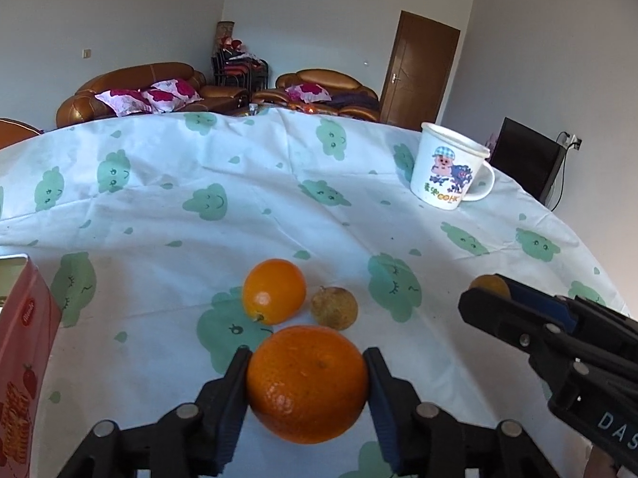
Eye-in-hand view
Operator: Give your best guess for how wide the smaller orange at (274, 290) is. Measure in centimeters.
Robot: 3.7 centimeters.
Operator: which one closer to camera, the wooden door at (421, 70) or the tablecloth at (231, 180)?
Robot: The tablecloth.
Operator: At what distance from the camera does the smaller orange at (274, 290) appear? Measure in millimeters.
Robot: 159 millimeters.
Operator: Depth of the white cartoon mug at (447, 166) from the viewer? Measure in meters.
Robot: 0.310 meters.
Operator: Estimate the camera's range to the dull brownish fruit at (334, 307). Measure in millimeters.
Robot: 164 millimeters.
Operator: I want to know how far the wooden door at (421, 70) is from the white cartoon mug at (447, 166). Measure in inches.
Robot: 171.2 inches.
